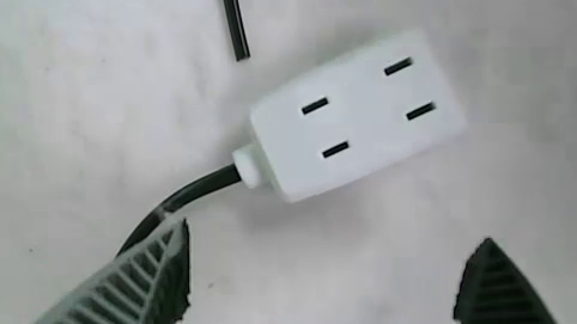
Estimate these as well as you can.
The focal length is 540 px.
Planning a pinch grasp: is the white outlet block near x=354, y=114 narrower than the 6cm finger gap?
yes
How long is the white outlet block near x=354, y=114 please in cm?
approximately 5.5cm
Range to the white outlet block near x=354, y=114 in cm?
approximately 12.9cm
